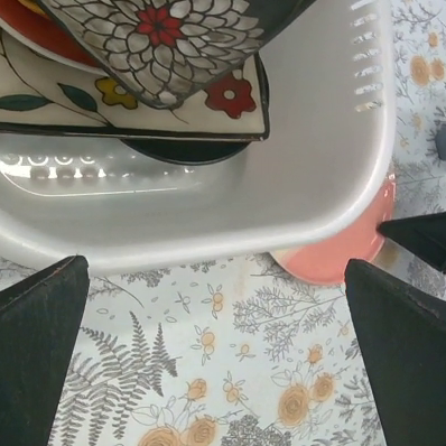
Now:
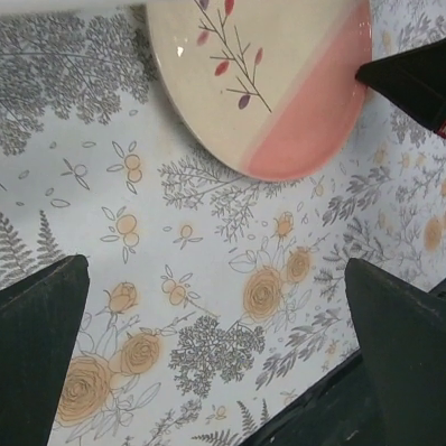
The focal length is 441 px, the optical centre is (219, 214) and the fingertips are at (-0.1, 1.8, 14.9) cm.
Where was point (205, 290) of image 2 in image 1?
[252, 395]
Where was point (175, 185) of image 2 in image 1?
[242, 316]
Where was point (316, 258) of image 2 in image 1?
[338, 384]
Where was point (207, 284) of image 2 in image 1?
[254, 390]
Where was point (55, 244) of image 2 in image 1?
[163, 346]
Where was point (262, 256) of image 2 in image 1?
[296, 375]
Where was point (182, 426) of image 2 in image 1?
out of view
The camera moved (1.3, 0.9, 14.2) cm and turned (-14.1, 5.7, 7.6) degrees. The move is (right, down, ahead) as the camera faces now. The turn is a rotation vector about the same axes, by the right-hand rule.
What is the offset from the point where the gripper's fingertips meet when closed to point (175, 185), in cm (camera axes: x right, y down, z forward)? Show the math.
Same point in image 1: (242, 316)
Lens distortion: small
Without the rotation = (242, 316) rotated by (14.1, -5.7, -7.6) degrees = (204, 205)
Parallax in x = 204 - 175 = 29 px
Pixels from centre = 204 - 219 = -15 px
Depth = (focal length × move right - pixels from centre × move ahead) / parallax = (441 × 1.3 - (-15) × 14.2) / 29 = (573.3 - (-213)) / 29 = 786.3 / 29 = 27.1 cm
Right of the camera = (x - centre x) × depth / focal length = (175 - 219) × 27.1 / 441 = -2.7 cm
Down from the camera = (y - centre y) × depth / focal length = (185 - 214) × 27.1 / 441 = -1.8 cm
Offset = (right, down, depth) - fingertips = (-2.7, -1.8, 27.1) - (-0.1, 1.8, 14.9) = (-2.6, -3.6, 12.2) cm
Between the fingers? no
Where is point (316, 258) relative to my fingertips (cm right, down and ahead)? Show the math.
Same point in image 1: (338, 384)
Lens distortion: small, but the parallax is too slight for a reliable depth
Depth by eye ≈ 36.9 cm
Right of the camera = (x - centre x) × depth / focal length = (316 - 219) × 36.9 / 441 = 8.1 cm
Down from the camera = (y - centre y) × depth / focal length = (258 - 214) × 36.9 / 441 = 3.7 cm
Offset = (right, down, depth) - fingertips = (8.1, 3.7, 36.9) - (-0.1, 1.8, 14.9) = (8.2, 1.9, 22.0) cm
Between the fingers? no
